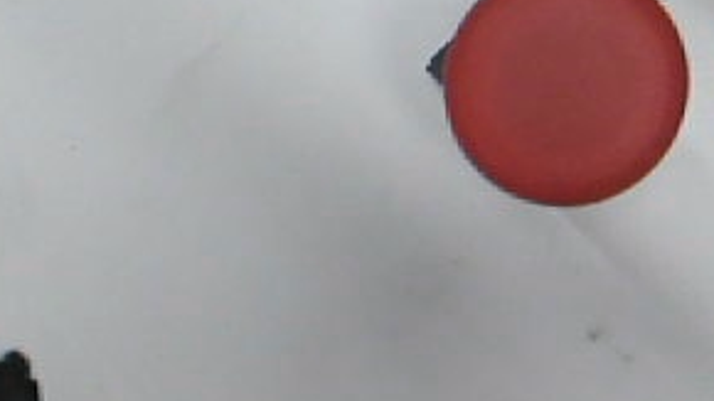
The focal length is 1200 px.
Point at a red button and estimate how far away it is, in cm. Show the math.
Location: (565, 70)
Edges: (444, 83), (688, 83)
Size in pixels = 688 − 444 = 244 px
True size ≈ 3.8 cm
Depth = focal length × true size ÷ size in pixels = 1200 × 3.8 ÷ 244 = 18.7 cm
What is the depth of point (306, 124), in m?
0.27
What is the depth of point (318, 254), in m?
0.27
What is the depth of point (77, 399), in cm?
26.9
